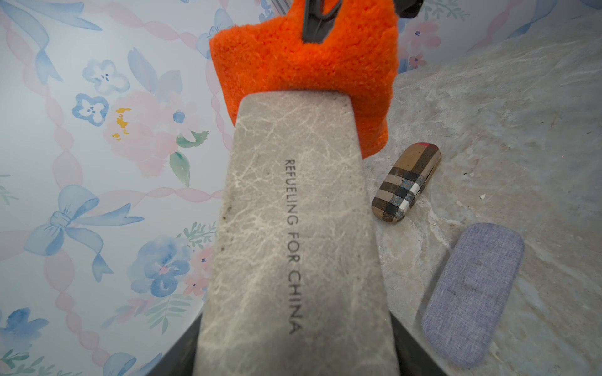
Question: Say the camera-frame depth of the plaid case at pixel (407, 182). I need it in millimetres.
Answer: It's about 369 mm away.

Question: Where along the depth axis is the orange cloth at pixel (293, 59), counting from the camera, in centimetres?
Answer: It's about 11.0 cm away.

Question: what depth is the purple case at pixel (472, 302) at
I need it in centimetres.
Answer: About 23.6 cm.

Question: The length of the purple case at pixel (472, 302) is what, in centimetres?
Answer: I'd guess 16.1 cm.

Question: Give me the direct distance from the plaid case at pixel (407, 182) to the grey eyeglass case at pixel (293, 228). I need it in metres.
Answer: I'd say 0.343 m.

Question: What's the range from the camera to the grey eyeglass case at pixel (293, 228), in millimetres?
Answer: The camera is 88 mm from the grey eyeglass case at pixel (293, 228).

